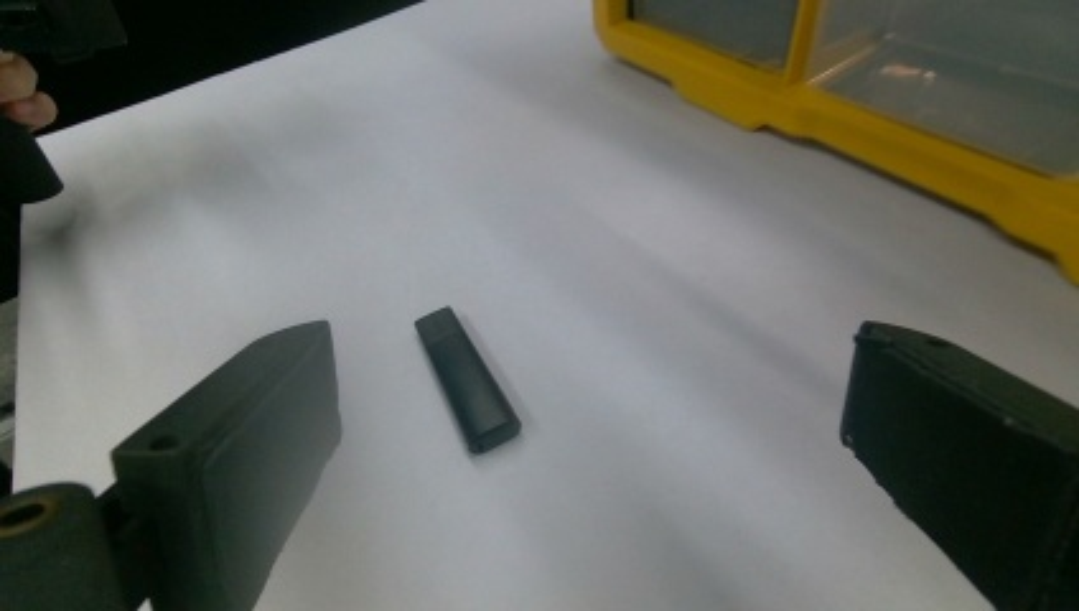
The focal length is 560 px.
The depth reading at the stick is 19 centimeters.
